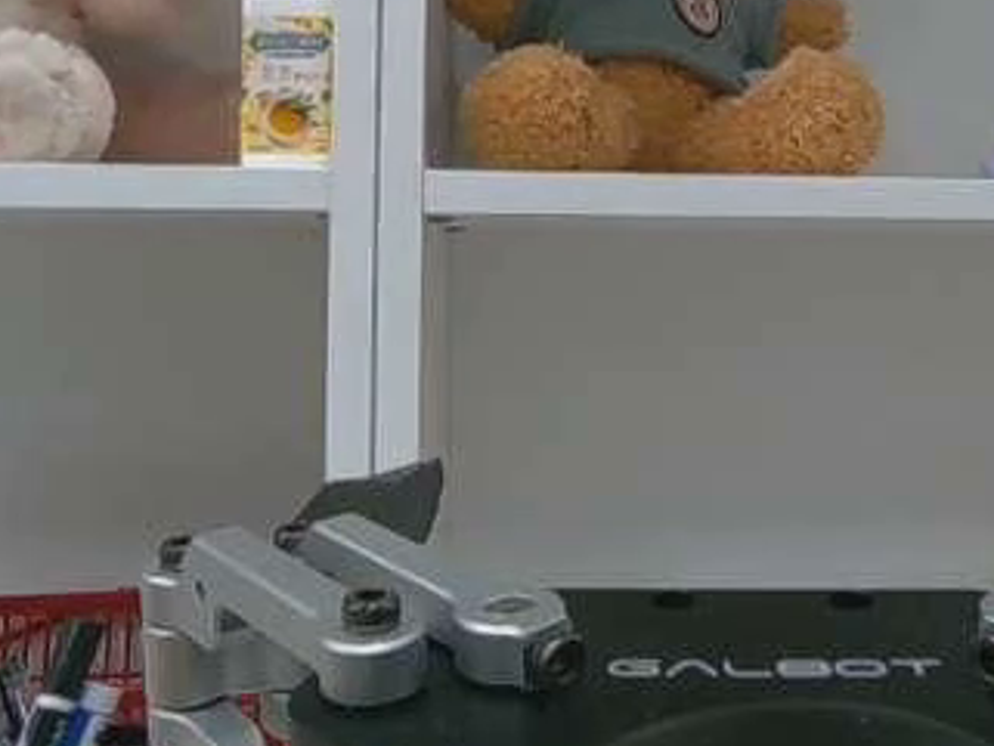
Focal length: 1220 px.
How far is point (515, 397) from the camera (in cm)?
74.7
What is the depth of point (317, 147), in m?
0.533
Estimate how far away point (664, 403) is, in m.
0.759
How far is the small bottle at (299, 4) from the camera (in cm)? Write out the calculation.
Actual size ~ 3.8 cm
Endpoints: (246, 4), (332, 4)
Apparent size = 332 - 246 = 86 px
Depth = focal length * actual size / apparent size = 1220 * 3.8 / 86 = 53.9 cm
